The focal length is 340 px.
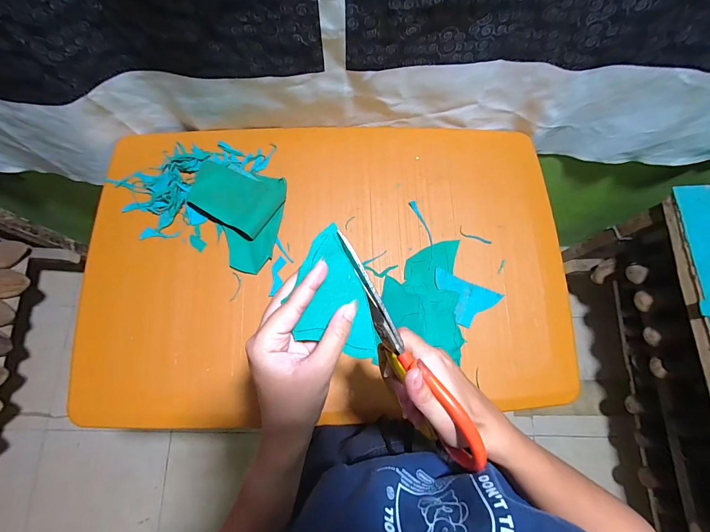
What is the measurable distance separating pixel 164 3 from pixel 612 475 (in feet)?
5.351

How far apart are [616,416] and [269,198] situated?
1315 millimetres

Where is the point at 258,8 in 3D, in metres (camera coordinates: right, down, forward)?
(-0.105, -0.280, 0.375)

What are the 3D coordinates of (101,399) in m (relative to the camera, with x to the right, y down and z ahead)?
(-0.334, 0.176, 0.455)

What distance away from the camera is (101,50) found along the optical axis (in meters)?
0.433

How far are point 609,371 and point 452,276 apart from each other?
963 millimetres

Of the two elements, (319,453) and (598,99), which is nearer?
(319,453)

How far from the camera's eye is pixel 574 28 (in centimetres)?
41.9

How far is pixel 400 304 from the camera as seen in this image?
51.3 cm

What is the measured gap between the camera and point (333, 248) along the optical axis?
0.260m

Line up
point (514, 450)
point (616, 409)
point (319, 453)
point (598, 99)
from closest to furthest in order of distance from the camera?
point (514, 450) → point (319, 453) → point (598, 99) → point (616, 409)

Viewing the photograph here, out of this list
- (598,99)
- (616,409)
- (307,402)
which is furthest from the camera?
(616,409)

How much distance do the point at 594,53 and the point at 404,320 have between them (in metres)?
0.426

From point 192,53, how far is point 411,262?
41.4 cm

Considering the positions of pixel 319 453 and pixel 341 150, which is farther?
pixel 341 150

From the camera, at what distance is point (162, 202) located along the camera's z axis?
1.833ft

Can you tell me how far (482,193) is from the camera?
58.8cm

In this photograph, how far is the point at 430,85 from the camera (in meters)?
0.523

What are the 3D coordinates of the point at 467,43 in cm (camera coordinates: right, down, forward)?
(14.6, -28.8, 44.7)

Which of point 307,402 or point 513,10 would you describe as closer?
point 307,402

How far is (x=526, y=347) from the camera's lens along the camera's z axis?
1.738 ft

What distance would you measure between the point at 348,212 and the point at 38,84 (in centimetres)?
44.0

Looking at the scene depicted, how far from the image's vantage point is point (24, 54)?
403 mm
